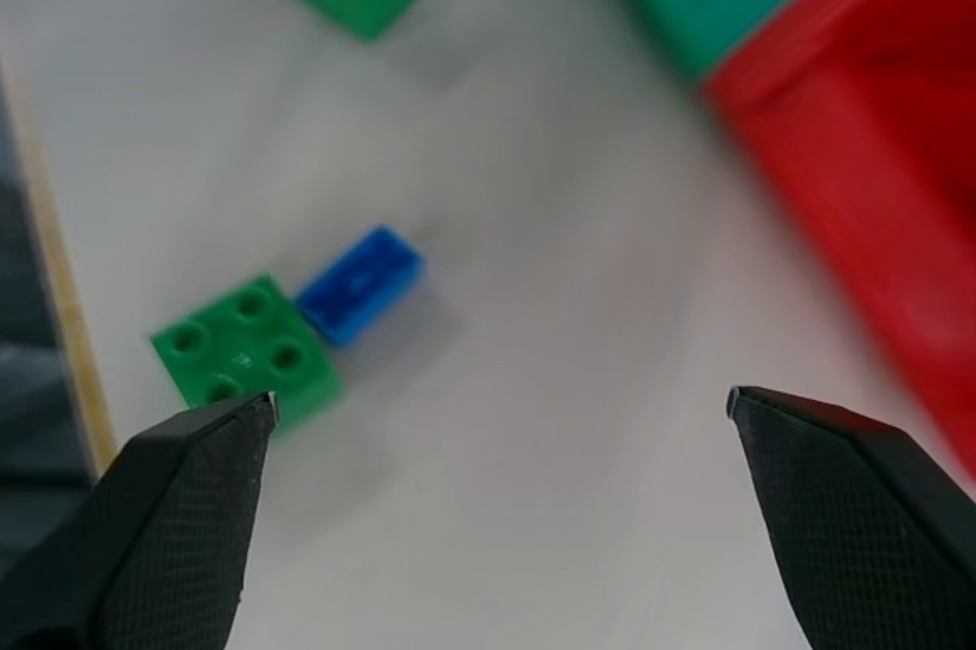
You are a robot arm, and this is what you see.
Would you say the small blue brick is wider than 40 millimeters?
1. No
2. Yes
1

The small blue brick at x=368, y=281 and the green block at x=244, y=345: distance?
1. 38 millimeters
2. 26 millimeters
1

From the image, estimate how long the small blue brick really is.
1. 24 millimeters
2. 35 millimeters
2

Camera distance of the green block at x=244, y=345?
1. 109 millimeters
2. 170 millimeters
2

